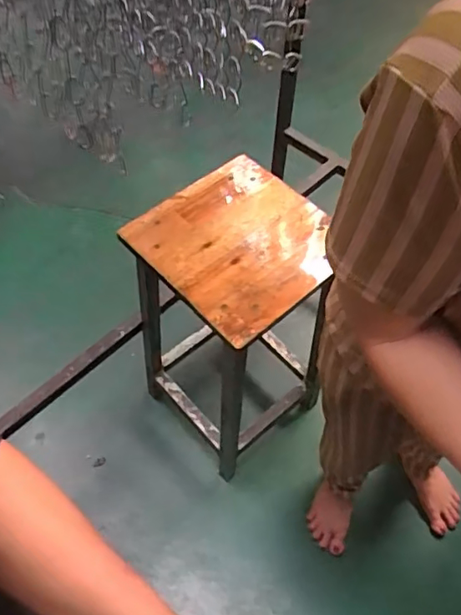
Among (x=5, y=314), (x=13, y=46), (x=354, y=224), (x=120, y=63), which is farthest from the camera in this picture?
(x=5, y=314)

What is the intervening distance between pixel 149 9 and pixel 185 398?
0.822m

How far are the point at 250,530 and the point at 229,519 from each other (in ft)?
0.174

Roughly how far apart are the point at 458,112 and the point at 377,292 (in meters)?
0.154

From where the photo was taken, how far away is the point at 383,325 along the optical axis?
444mm

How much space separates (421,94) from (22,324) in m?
1.581

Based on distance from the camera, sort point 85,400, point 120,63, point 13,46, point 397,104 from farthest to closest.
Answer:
point 85,400
point 120,63
point 13,46
point 397,104

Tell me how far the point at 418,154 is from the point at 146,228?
2.108ft

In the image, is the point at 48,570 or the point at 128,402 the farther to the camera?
the point at 128,402

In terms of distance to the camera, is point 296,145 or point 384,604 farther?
point 296,145

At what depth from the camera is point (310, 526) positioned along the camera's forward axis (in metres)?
1.236

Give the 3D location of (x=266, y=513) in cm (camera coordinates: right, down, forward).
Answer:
(8.1, 46.1, 124.3)

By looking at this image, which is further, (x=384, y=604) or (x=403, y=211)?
(x=384, y=604)

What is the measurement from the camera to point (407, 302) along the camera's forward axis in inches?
16.51

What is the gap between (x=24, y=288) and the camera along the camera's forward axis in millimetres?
1723

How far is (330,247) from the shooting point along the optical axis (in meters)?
0.433

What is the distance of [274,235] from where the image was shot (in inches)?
36.46

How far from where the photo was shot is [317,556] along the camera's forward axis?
1233mm

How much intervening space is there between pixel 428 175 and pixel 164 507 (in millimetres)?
1094

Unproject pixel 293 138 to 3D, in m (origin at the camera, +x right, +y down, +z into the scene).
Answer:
(0.162, -0.436, 1.440)

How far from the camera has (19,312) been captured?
5.606ft

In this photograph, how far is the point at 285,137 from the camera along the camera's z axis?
1452 millimetres

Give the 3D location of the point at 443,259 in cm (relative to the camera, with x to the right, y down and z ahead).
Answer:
(14.4, -3.3, 38.0)
